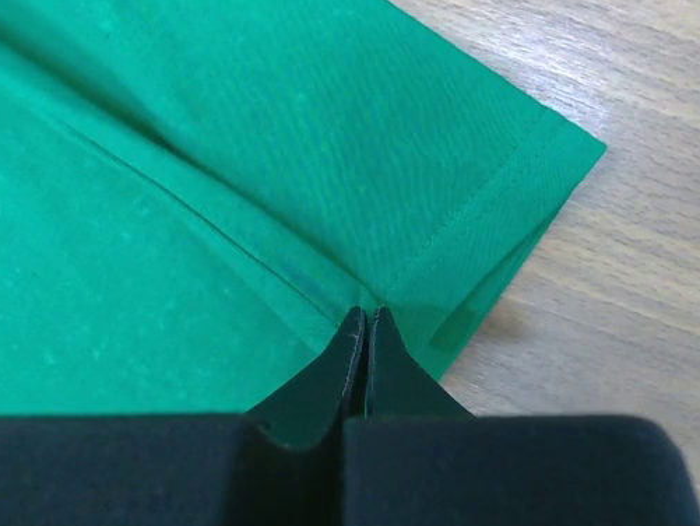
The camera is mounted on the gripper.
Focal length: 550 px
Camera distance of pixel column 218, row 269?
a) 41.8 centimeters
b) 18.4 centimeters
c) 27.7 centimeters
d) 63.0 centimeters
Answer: b
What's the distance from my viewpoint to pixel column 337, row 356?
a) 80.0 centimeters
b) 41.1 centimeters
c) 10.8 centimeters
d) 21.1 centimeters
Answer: c
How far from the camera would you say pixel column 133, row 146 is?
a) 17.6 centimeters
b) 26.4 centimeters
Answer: a
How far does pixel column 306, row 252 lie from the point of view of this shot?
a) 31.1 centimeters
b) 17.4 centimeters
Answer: b
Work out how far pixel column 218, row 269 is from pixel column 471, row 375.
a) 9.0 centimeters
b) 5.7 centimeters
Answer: a
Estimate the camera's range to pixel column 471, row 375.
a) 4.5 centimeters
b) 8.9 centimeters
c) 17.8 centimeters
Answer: c
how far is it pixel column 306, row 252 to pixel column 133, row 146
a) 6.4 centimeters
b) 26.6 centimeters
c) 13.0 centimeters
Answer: a
